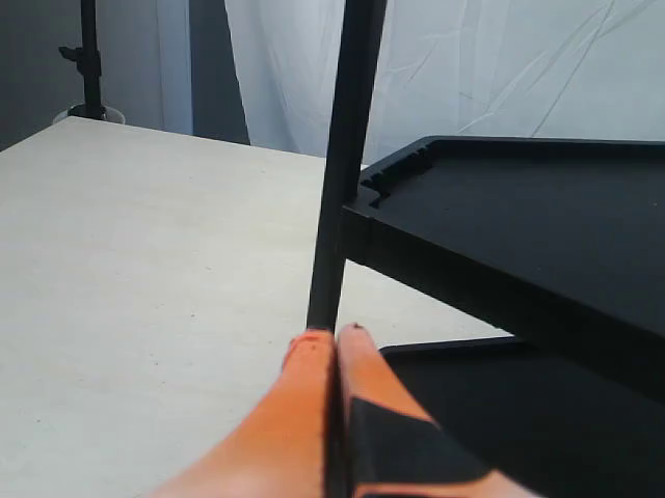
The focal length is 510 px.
- Where along the depth axis is the dark stand at (87, 57), counting from the camera? Answer in a sentence.
- The distance from the camera to the dark stand at (87, 57) is 0.747 m.
- Where along the depth axis is the spot at (449, 460), counting from the camera? Answer in a sentence.
- The distance from the camera to the spot at (449, 460) is 0.067 m.
- Where along the depth axis is the spot at (275, 293), counting from the camera? Answer in a sentence.
- The distance from the camera to the spot at (275, 293) is 0.438 m.
- Where along the depth axis is the spot at (463, 328), counting from the camera? Answer in a sentence.
- The distance from the camera to the spot at (463, 328) is 0.431 m.
- Where along the depth axis is the spot at (299, 175), counting from the camera? Answer in a sentence.
- The distance from the camera to the spot at (299, 175) is 0.651 m.
- Where along the depth axis is the spot at (154, 366), counting from the camera? Answer in a sentence.
- The distance from the camera to the spot at (154, 366) is 0.354 m.
